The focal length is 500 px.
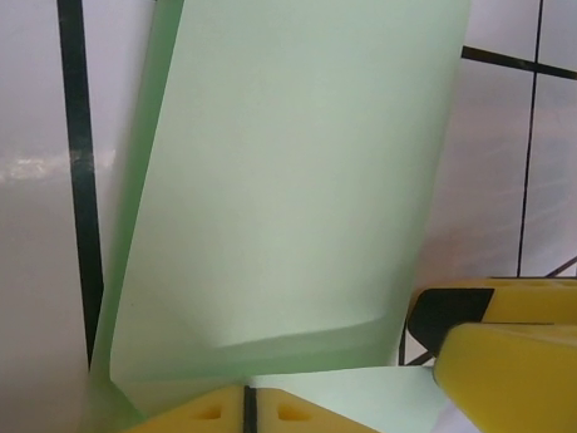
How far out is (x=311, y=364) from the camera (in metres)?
0.12

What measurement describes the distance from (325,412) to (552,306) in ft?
0.35

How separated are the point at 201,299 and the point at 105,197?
29 millimetres

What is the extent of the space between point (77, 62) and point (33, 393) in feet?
0.17

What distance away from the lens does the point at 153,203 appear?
0.09 m

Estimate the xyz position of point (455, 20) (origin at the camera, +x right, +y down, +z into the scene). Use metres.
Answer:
(0.051, -0.060, 0.159)

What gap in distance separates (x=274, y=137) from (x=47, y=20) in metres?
0.05

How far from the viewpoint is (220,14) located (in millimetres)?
92

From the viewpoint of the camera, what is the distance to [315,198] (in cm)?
11.9

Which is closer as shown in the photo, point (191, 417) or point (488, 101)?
point (191, 417)

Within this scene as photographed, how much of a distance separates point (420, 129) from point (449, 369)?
0.07 metres

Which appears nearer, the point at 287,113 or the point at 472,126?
the point at 287,113

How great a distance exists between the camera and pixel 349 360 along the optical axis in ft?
0.45

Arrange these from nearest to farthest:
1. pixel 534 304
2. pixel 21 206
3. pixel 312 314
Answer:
1. pixel 21 206
2. pixel 312 314
3. pixel 534 304

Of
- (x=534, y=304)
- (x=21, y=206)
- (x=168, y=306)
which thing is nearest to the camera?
(x=21, y=206)

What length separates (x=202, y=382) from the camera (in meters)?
0.10

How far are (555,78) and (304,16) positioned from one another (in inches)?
6.83

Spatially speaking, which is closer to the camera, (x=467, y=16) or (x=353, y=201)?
(x=353, y=201)

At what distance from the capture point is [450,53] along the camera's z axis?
0.16 metres

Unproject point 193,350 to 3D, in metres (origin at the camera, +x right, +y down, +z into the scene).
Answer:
(-0.019, 0.026, 0.096)

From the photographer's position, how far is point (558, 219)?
0.872 ft

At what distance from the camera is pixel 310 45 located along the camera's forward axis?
111 millimetres

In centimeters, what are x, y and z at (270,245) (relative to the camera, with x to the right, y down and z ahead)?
(-0.4, 0.6, 10.9)
